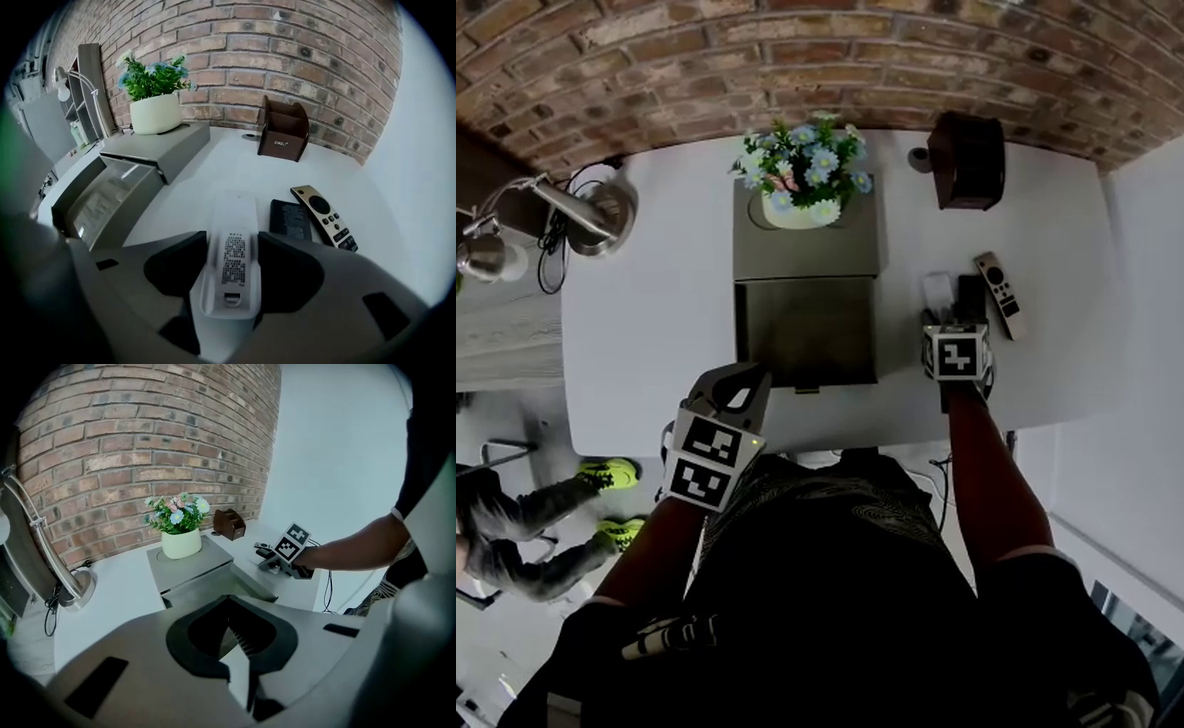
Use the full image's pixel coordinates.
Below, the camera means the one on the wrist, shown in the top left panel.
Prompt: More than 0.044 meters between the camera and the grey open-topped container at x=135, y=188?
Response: yes

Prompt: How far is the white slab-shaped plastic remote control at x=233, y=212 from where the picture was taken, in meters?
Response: around 0.115 meters

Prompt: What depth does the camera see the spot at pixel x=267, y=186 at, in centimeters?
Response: around 17.4 centimeters

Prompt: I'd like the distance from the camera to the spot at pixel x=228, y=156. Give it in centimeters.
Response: around 23.0 centimeters

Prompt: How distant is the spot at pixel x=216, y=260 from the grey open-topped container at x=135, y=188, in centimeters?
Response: around 12.5 centimeters

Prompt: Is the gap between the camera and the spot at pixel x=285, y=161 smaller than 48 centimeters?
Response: yes

